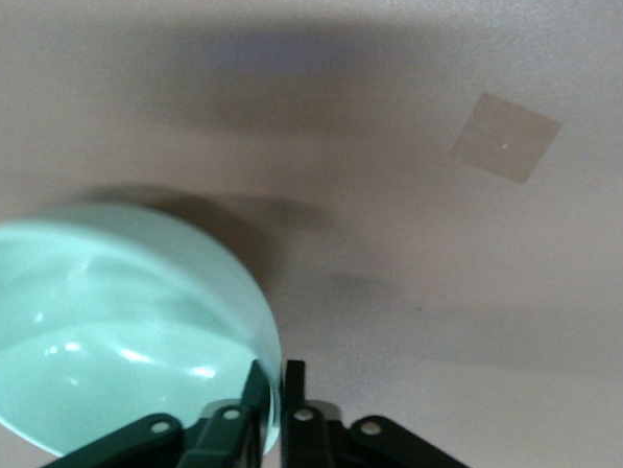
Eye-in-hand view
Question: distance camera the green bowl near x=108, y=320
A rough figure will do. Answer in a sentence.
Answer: The scene depth at the green bowl near x=108, y=320 is 190 mm.

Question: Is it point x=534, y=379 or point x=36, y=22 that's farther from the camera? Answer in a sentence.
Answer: Seen from the camera, of point x=534, y=379 and point x=36, y=22 the further one is point x=534, y=379.

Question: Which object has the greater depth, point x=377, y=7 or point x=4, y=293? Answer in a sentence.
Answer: Comparing point x=4, y=293 and point x=377, y=7, the more distant object is point x=4, y=293.

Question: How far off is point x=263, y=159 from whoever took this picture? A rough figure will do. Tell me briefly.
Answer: Looking through the camera, point x=263, y=159 is about 155 mm away.

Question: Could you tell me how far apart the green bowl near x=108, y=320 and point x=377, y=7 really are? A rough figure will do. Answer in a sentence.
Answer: Going straight from the green bowl near x=108, y=320 to point x=377, y=7 covers 174 mm.

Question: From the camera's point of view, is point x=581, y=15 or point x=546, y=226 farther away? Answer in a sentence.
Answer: Of point x=546, y=226 and point x=581, y=15, the more remote from the camera is point x=546, y=226.

